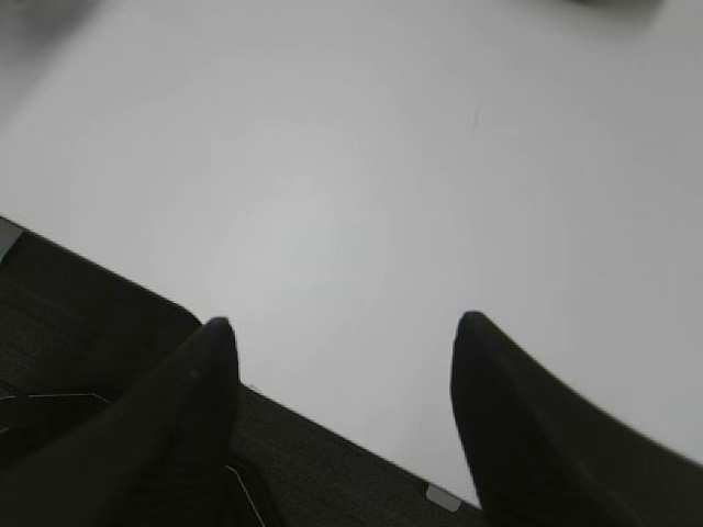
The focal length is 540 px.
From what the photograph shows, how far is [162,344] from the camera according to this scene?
0.964 meters

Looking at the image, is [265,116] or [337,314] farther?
[265,116]

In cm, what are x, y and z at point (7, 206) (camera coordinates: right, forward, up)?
(-22.1, 34.6, 2.3)

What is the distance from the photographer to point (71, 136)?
36.7 cm

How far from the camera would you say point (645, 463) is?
0.067 metres

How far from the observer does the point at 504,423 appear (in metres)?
0.090

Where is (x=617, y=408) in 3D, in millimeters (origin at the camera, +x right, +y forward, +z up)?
(151, 311, -95)

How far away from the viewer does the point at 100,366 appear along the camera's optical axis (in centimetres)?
94.7

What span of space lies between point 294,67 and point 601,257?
24.8 cm

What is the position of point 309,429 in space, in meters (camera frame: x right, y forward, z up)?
(-0.077, 0.928, -0.320)

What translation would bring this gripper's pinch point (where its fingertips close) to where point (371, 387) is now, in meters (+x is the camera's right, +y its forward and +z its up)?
(0.012, 0.190, -0.057)

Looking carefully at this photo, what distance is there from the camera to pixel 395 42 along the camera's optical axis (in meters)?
0.406

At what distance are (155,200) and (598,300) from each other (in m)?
0.287

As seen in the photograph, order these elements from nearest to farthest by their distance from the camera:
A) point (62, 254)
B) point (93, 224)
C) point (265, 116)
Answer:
1. point (93, 224)
2. point (265, 116)
3. point (62, 254)

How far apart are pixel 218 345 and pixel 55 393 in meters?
0.859

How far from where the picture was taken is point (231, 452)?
2.980 feet

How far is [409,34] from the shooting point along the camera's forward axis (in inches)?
16.11

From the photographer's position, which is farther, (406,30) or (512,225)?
(406,30)

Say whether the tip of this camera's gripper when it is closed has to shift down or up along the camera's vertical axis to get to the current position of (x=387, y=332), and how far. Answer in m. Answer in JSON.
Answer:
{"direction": "down", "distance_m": 0.028}

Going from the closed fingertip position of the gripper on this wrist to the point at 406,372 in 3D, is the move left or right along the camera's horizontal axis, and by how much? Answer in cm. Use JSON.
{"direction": "right", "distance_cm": 3.2}

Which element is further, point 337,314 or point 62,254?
point 62,254

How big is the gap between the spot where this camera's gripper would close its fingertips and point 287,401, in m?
0.200

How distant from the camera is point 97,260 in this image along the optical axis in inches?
13.17

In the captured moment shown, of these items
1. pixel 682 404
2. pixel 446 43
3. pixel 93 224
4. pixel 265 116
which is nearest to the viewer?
pixel 682 404

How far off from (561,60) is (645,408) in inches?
9.81

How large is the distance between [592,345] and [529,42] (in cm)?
23.0

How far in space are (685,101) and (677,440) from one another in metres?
0.239
